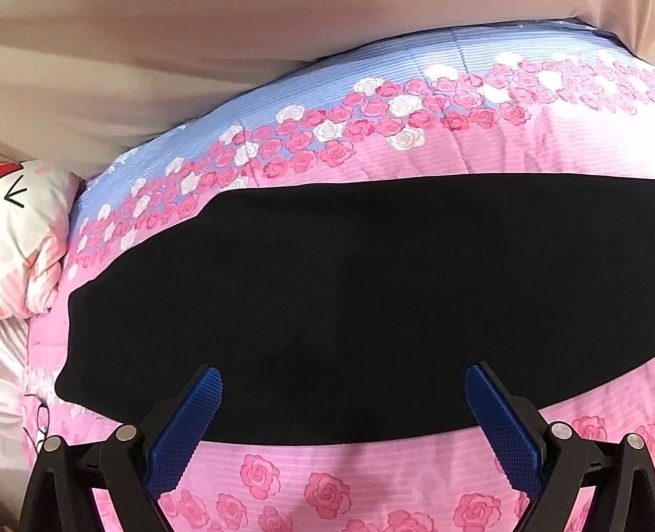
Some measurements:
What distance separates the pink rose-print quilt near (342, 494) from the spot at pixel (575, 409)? It comes to 16.3 centimeters.
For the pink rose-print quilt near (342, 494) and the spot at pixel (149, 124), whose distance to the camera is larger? The spot at pixel (149, 124) is further.
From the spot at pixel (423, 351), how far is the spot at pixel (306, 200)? 15.3 centimeters
